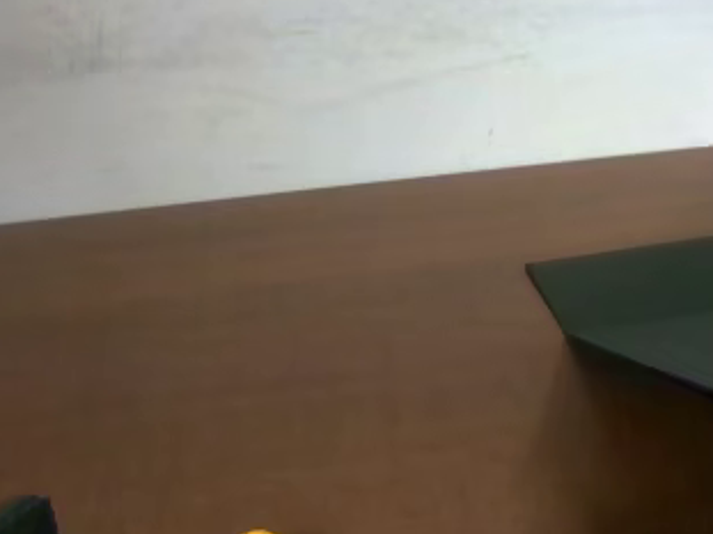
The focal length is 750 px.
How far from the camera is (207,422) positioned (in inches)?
14.97

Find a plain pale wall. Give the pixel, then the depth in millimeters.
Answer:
[367,12], 559 millimeters

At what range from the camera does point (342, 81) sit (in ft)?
1.909

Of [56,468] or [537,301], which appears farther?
[537,301]

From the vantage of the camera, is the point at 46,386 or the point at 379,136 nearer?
the point at 46,386

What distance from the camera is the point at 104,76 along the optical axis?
22.39 inches

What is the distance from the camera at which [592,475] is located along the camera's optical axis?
1.052ft

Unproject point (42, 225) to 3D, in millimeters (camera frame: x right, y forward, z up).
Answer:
(-247, 610, 33)

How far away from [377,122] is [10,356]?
0.314m

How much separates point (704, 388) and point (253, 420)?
0.707 feet

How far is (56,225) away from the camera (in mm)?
603

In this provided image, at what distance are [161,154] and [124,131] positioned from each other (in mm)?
32

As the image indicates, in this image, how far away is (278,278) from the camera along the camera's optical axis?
0.501 meters

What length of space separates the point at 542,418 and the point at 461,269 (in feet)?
0.494

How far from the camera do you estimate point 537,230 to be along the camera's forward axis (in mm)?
525

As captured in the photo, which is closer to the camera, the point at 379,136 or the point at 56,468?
the point at 56,468

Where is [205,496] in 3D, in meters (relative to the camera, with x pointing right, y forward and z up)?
(-0.067, 0.336, -0.102)

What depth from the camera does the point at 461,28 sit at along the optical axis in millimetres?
568
